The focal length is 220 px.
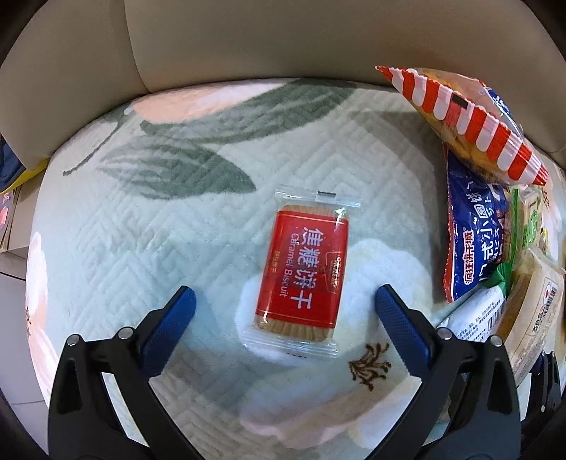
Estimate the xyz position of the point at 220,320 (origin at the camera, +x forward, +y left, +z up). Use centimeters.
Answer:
(10.1, 3.2, -4.5)

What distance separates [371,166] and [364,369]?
12.0 cm

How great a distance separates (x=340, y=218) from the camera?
4.32 inches

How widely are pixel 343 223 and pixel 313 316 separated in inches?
1.91

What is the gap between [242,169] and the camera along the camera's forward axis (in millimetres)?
121

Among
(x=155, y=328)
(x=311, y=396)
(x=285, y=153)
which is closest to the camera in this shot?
(x=155, y=328)

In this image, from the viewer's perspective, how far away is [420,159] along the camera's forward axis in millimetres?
130

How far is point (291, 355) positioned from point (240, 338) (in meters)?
0.027

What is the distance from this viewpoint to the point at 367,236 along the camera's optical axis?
11.4cm

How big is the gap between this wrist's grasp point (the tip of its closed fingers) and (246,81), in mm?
150

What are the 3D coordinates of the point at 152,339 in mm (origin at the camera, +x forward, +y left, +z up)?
(64, 49, -41)

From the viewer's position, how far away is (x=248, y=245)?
4.37 inches

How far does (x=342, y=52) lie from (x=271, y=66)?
0.051 meters

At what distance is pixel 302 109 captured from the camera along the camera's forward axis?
0.134 metres

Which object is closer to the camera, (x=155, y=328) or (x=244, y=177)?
(x=155, y=328)

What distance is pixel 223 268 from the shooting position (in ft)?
0.353

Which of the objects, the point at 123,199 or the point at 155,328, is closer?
the point at 155,328

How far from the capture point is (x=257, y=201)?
4.60 inches

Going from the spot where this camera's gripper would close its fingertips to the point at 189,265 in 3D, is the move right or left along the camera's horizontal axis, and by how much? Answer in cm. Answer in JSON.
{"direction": "left", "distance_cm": 4.9}

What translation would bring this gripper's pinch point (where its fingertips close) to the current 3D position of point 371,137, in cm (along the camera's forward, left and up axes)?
(0.2, -6.1, 9.9)

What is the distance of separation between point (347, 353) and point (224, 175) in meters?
0.118

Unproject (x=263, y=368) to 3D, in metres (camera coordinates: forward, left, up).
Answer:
(0.095, 0.010, -0.069)

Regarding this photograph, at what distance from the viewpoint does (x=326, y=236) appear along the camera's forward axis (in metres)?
0.106

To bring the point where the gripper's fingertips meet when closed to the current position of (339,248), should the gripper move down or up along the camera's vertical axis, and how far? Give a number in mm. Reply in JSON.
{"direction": "up", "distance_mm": 27}

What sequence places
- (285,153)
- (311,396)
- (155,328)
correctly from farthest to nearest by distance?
(285,153) > (311,396) > (155,328)
